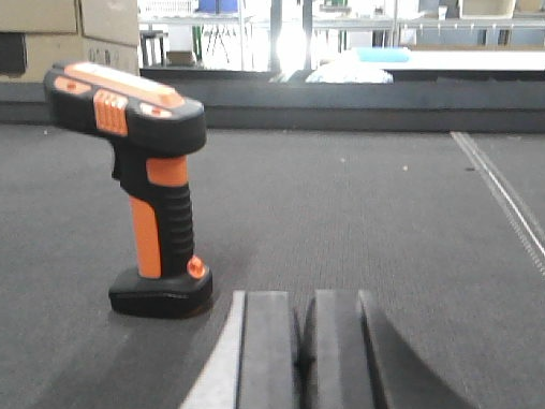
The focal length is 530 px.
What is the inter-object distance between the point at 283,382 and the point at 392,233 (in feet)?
1.545

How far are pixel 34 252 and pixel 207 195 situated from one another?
0.673 feet

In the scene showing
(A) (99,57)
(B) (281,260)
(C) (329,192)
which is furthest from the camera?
(A) (99,57)

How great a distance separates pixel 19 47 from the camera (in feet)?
3.315

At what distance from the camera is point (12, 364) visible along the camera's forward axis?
0.372m

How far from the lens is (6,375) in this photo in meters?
0.362

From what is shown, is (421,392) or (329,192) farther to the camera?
(329,192)

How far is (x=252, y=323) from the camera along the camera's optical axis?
101 millimetres

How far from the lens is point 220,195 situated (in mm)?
659

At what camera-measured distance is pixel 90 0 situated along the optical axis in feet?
3.312

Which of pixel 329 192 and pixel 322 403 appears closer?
pixel 322 403

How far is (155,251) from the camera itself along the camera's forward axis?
40.3cm

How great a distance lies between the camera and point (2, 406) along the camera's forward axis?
1.100 feet

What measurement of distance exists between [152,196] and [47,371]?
0.133m

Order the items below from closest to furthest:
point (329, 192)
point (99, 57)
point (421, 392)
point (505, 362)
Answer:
point (421, 392) < point (505, 362) < point (329, 192) < point (99, 57)

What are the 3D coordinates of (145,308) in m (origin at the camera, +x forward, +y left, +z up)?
(0.413, 0.096, -0.079)

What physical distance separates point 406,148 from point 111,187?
0.440 metres

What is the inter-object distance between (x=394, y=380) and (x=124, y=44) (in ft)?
3.918

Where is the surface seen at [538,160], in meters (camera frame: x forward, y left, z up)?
(0.750, -0.381, 0.063)

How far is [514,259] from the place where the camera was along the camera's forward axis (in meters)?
0.484

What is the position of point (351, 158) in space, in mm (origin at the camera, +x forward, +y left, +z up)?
(788, -117, 69)

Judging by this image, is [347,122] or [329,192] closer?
[329,192]

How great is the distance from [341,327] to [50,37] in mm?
1044
